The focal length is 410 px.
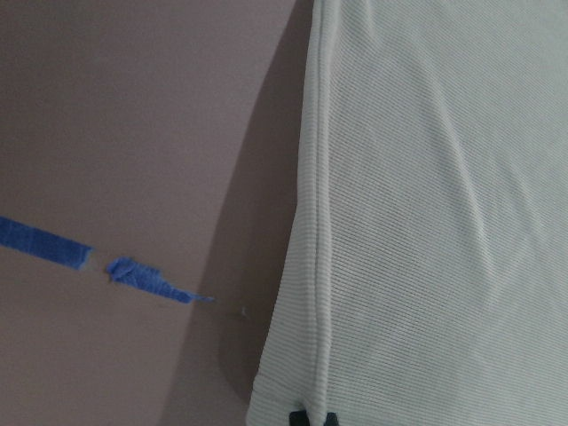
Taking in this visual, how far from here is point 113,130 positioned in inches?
6.75

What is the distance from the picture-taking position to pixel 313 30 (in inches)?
8.31

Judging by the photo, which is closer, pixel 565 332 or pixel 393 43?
pixel 393 43

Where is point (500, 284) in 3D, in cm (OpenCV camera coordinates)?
(14.0, 4.5, 26.6)

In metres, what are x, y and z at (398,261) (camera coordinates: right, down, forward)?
(0.064, 0.026, 0.231)

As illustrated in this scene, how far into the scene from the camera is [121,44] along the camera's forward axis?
173 mm

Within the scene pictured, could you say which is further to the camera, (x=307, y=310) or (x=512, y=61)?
(x=512, y=61)

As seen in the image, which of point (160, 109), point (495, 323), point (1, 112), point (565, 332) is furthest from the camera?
point (565, 332)

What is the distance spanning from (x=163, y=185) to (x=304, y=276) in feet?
0.238

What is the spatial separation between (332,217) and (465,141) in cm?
10.7

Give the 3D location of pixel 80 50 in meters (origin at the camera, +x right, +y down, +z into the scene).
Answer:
(-0.083, -0.067, 0.167)

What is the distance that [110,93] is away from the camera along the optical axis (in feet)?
0.562

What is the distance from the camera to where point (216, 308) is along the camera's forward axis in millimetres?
188

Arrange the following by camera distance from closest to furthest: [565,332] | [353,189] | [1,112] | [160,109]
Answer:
[1,112] < [160,109] < [353,189] < [565,332]

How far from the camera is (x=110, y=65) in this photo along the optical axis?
0.562ft

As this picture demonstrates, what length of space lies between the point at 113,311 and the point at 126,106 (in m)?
0.085

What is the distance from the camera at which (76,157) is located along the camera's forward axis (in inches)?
6.52

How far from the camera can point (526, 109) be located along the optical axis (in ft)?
0.914

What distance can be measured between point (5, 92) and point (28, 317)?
8.6 cm

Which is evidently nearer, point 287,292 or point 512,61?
point 287,292

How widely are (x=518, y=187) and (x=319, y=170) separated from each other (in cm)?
16.1

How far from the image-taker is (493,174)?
264 mm

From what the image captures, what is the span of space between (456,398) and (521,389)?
0.194ft
